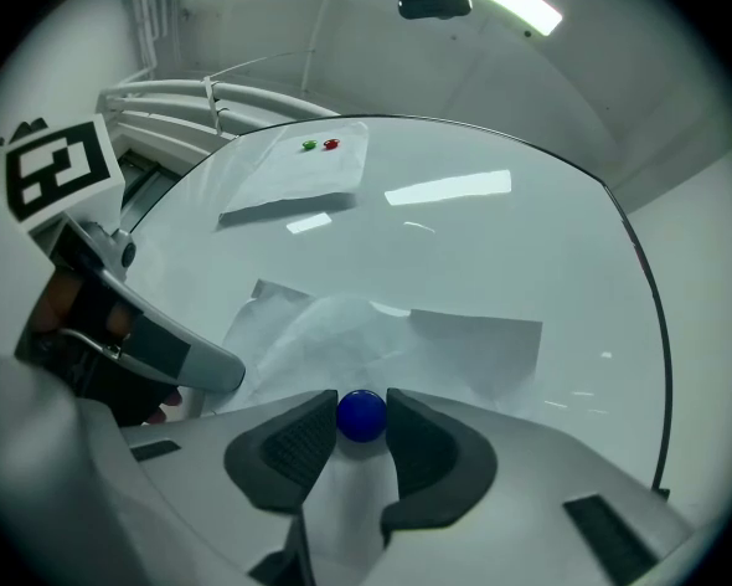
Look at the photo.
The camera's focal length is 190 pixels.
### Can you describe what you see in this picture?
A gripper holds a small round blue object over a glossy white table with sheets of paper on it, a green and a red object sit on the farther sheet, and another gripper-like device with a black-and-white marker is on the left.

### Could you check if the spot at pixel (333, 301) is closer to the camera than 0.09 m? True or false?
False

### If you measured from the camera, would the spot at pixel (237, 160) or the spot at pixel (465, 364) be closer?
The spot at pixel (465, 364)

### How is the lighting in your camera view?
The scene is lit well enough to see clearly, with bright ceiling lights reflecting off the glossy tabletop.

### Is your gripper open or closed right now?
Closed around an object

